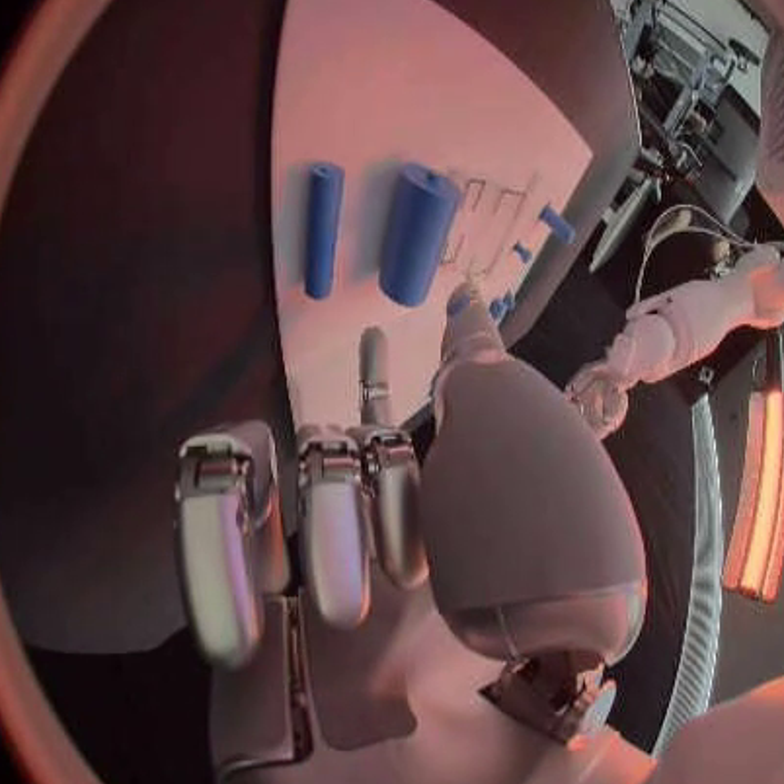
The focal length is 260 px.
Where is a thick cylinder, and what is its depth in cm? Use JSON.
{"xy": [418, 235], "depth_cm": 12.1}
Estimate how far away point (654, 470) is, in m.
1.382
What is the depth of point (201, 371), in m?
0.105
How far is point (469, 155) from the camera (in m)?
0.139
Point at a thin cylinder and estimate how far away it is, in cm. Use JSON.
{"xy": [320, 227], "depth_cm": 9.1}
